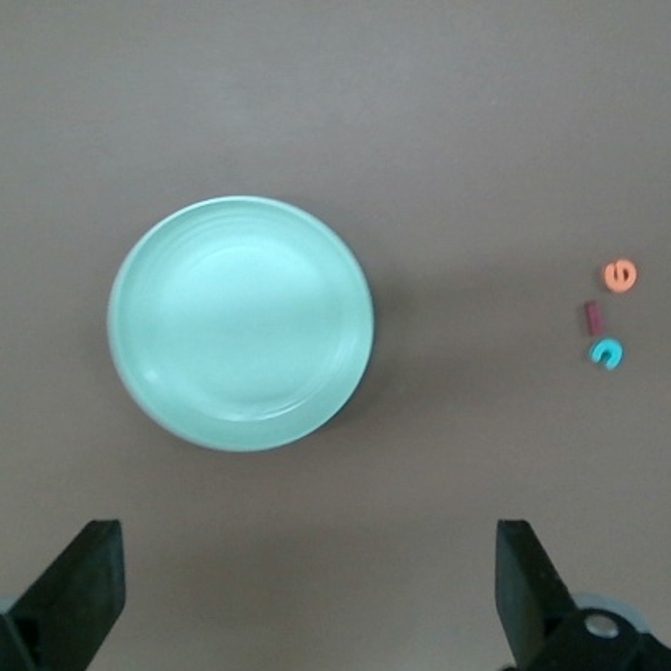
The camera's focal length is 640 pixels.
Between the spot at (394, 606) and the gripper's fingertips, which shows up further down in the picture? The spot at (394, 606).
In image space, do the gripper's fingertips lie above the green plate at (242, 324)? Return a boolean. False.
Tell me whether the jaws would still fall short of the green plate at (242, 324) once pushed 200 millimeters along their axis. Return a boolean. True
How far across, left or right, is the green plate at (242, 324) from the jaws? 8 centimeters to the left.
